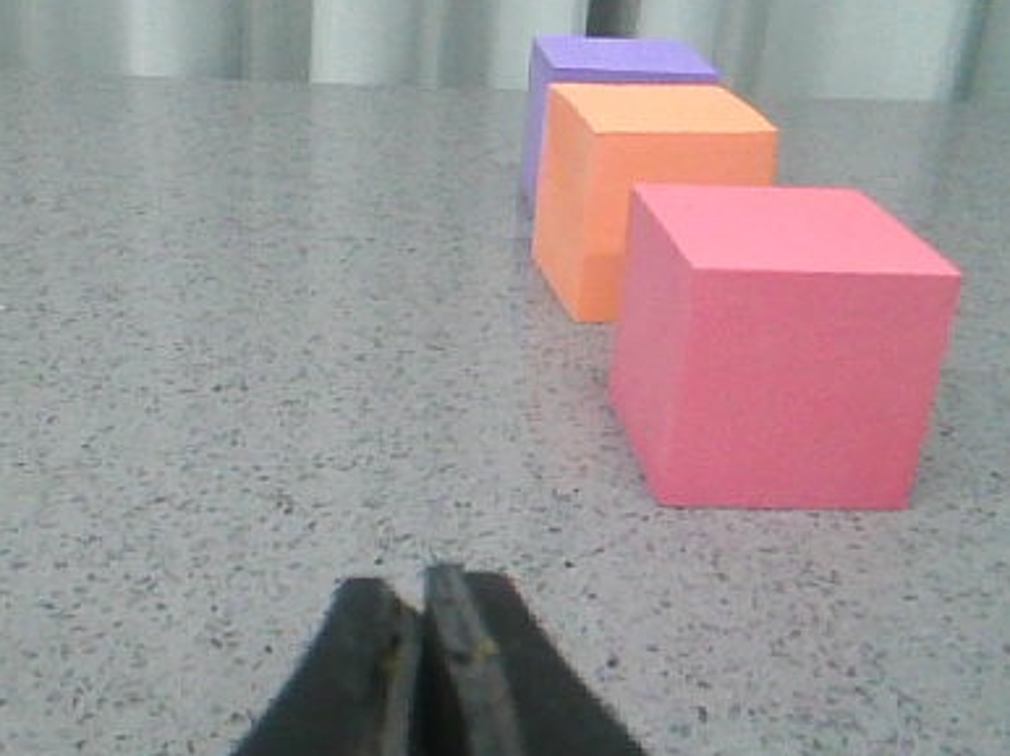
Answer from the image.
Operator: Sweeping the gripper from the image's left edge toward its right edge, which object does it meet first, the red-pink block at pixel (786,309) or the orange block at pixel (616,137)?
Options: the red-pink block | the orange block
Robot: the orange block
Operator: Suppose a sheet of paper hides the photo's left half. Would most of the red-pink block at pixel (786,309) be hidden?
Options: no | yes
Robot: no
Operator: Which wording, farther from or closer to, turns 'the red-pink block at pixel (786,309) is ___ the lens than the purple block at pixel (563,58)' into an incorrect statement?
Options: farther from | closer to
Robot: farther from
